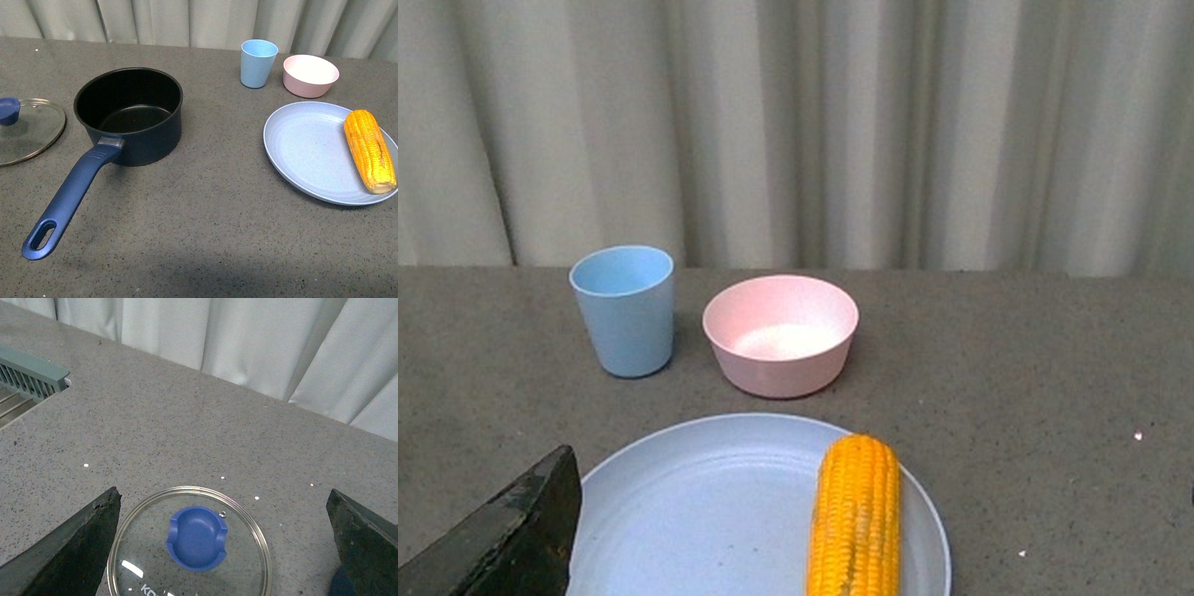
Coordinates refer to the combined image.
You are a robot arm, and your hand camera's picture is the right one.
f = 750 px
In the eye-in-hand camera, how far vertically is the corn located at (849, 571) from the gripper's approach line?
233 mm down.
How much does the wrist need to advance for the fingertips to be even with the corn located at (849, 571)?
Roughly 176 mm.
